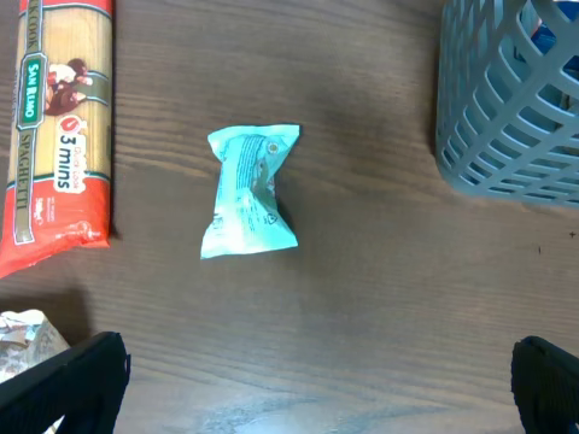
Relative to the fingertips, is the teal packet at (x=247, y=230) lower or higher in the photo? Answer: In the photo, the teal packet at (x=247, y=230) appears higher than the fingertips.
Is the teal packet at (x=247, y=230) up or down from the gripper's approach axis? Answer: In the tool frame, pointing straight at the teal packet at (x=247, y=230) requires the gripper to move down.
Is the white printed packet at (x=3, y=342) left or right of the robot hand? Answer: Should be left.
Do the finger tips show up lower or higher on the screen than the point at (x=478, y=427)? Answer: The finger tips are higher in the photo.
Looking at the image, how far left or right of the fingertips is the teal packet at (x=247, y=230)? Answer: Estimate: 5.9 centimetres left.
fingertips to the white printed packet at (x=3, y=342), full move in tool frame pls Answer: You'd move 23.7 centimetres left, 13.9 centimetres down and 14.6 centimetres forward.
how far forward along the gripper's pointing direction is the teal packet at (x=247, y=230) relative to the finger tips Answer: 21.2 centimetres more.
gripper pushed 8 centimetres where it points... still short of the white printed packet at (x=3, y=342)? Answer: yes
